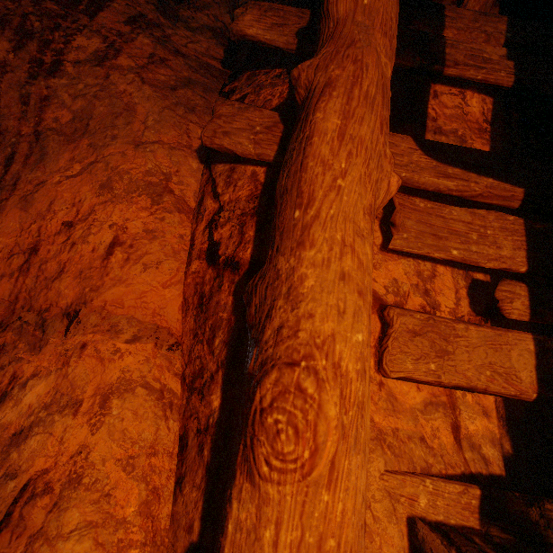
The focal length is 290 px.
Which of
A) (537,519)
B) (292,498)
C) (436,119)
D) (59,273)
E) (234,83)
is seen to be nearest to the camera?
(292,498)

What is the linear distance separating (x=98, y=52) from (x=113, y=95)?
346 mm

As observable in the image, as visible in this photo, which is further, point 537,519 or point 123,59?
point 123,59

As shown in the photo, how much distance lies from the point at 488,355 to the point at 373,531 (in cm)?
69

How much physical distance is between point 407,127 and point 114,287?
164 cm

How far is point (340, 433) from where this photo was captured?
567 millimetres

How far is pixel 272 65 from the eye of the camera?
181 cm

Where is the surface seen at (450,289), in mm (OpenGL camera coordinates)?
(783, -56, -1304)

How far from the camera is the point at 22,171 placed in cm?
146

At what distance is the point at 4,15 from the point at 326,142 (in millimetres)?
2175

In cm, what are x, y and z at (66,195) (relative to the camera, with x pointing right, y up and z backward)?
(-101, 39, -137)

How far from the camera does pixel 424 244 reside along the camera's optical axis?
116 cm

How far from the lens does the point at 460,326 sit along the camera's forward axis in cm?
106

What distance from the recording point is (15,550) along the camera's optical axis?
784 millimetres

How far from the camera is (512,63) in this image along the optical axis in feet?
4.91

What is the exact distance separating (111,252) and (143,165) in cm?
48

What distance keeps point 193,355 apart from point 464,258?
1145mm

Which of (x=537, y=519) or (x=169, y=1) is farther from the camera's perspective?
(x=169, y=1)

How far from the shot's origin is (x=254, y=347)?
708mm

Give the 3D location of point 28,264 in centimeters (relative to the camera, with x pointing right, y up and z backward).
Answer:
(-112, 5, -128)

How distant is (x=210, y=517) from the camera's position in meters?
0.85

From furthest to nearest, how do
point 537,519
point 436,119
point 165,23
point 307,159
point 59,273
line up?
point 165,23 > point 436,119 > point 59,273 > point 537,519 > point 307,159

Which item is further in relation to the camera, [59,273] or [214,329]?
[59,273]
